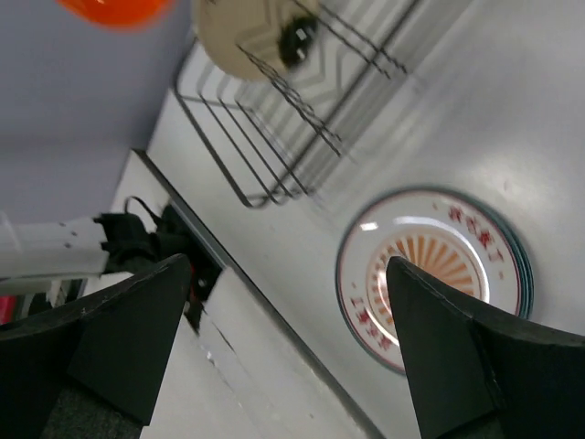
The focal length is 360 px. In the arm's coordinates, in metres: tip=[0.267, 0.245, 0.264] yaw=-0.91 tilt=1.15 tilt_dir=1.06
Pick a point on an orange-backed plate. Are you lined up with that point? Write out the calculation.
Orange-backed plate: at (427, 226)
Spot straight below the gripper: (460, 263)
Error right in the picture ~ -0.028 m
Error up in the picture ~ 0.034 m
Picture right, in the arm's axes = (cos(yaw), sin(yaw)) = (cos(-0.91), sin(-0.91)) = (0.614, -0.790)
Picture up, in the arm's axes = (-sin(yaw), cos(yaw)) = (0.790, 0.614)
Move = error right * picture right + error up * picture up = -0.028 * (0.614, -0.790) + 0.034 * (0.790, 0.614) = (0.010, 0.043) m
Goal = tip + move = (0.267, 0.245) + (0.010, 0.043) = (0.277, 0.288) m
Distance to move = sqrt(0.010**2 + 0.043**2) = 0.044 m
Lined up (within 0.02 m)? 0.044 >= 0.02, so no
